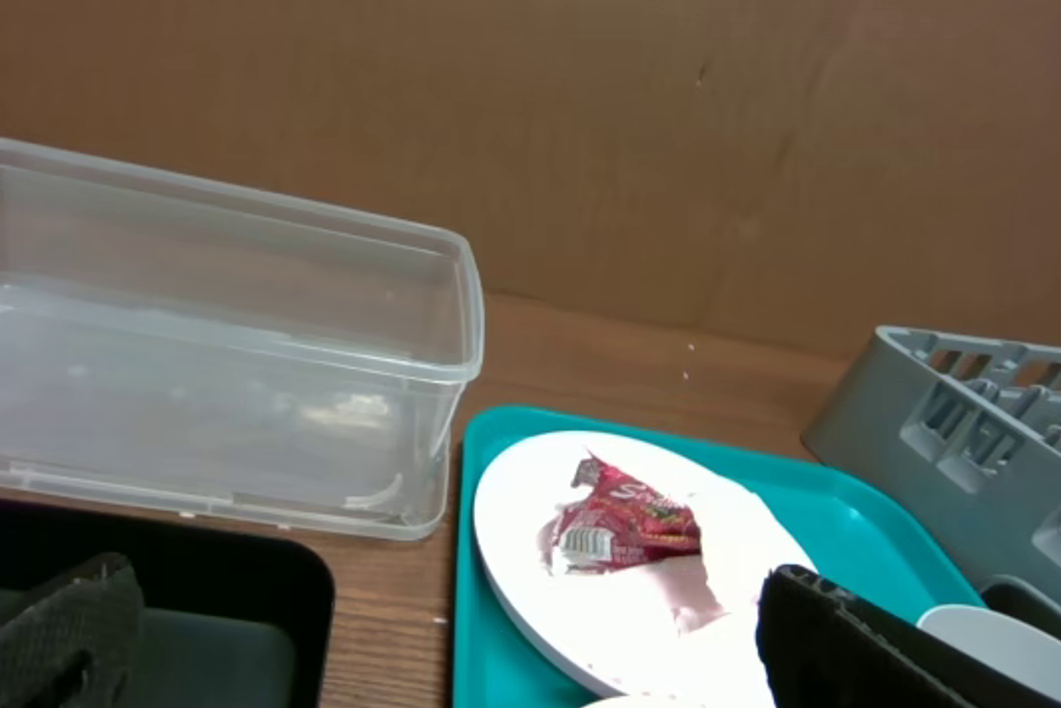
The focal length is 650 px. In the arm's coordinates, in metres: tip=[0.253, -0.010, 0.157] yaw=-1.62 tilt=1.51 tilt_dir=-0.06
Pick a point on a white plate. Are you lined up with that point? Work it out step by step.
White plate: pixel (595, 619)
Spot straight below the gripper: below the image
Error right in the image ≈ 0.106 m
Error up in the image ≈ 0.139 m
Image right, in the arm's axes = (cos(yaw), sin(yaw)) = (cos(-1.62), sin(-1.62)) = (-0.049, -0.999)
Image up, in the arm's axes = (-sin(yaw), cos(yaw)) = (0.999, -0.049)
Move = error right × image right + error up × image up = 0.106 × (-0.049, -0.999) + 0.139 × (0.999, -0.049) = (0.134, -0.113) m
Target = tip + move = (0.253, -0.010) + (0.134, -0.113) = (0.387, -0.123) m
Distance to move = √(0.134² + (-0.113)²) = 0.175 m
Lined up (within 0.02 m)? 0.175 ≥ 0.02, so no
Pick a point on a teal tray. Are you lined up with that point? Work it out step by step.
Teal tray: pixel (874, 551)
Spot straight below the gripper: below the image
Error right in the image ≈ 0.307 m
Error up in the image ≈ 0.226 m
Image right, in the arm's axes = (cos(yaw), sin(yaw)) = (cos(-1.62), sin(-1.62)) = (-0.049, -0.999)
Image up, in the arm's axes = (-sin(yaw), cos(yaw)) = (0.999, -0.049)
Move = error right × image right + error up × image up = 0.307 × (-0.049, -0.999) + 0.226 × (0.999, -0.049) = (0.211, -0.318) m
Target = tip + move = (0.253, -0.010) + (0.211, -0.318) = (0.464, -0.328) m
Distance to move = √(0.211² + (-0.318)²) = 0.382 m
Lined up (within 0.02 m)? 0.382 ≥ 0.02, so no
